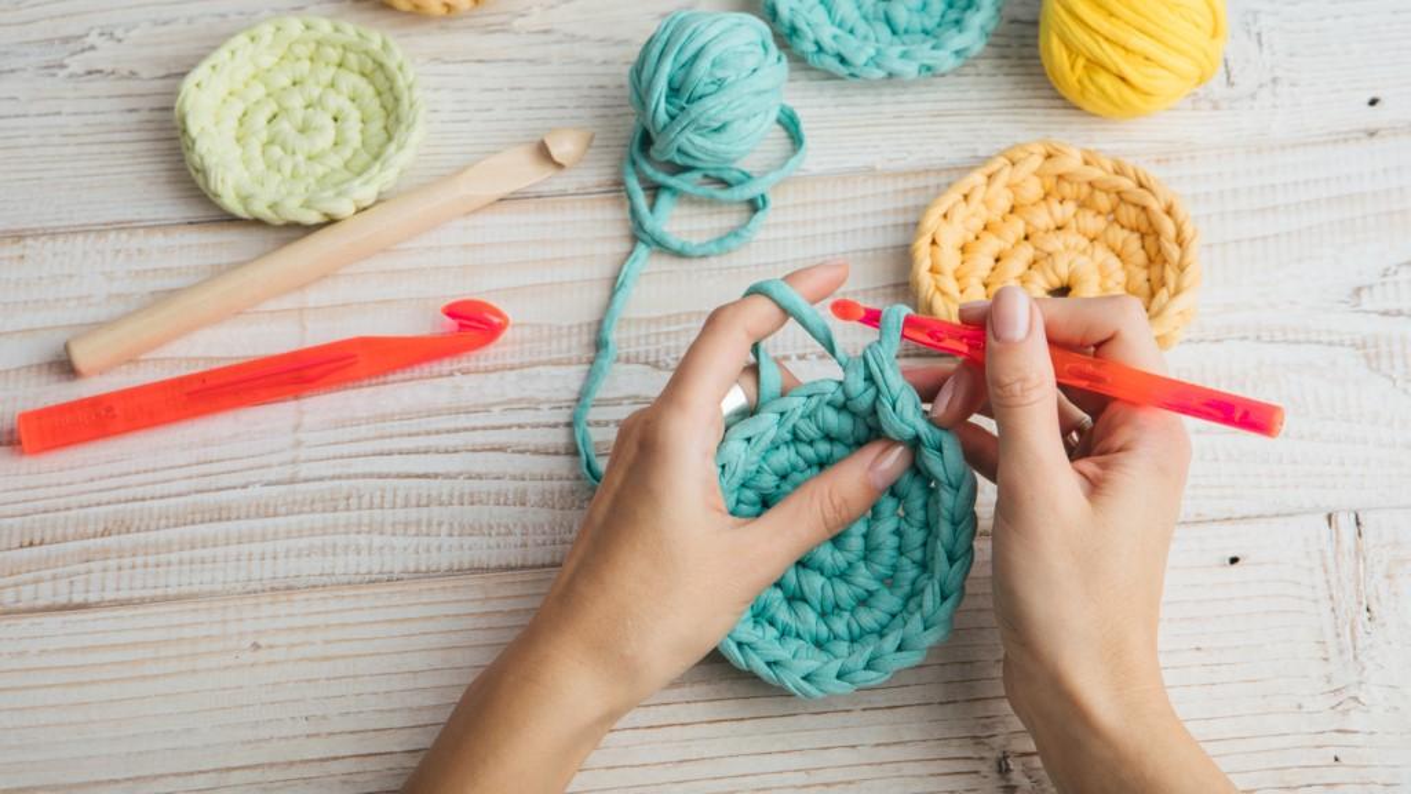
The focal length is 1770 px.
Quick one: is the light green crocheted coaster at (x=301, y=119) under 10 cm wide?
(1) Yes
(2) No
Answer: (1) Yes
Quick one: is the orange crochet hook at (x=254, y=382) under 2.6 cm wide?
(1) Yes
(2) No
Answer: (1) Yes
how big is the yellow crocheted coaster at (x=1058, y=235) lengthwise
(1) 31.5 cm
(2) 57.9 cm
(3) 17.1 cm
(4) 9.3 cm
Answer: (4) 9.3 cm
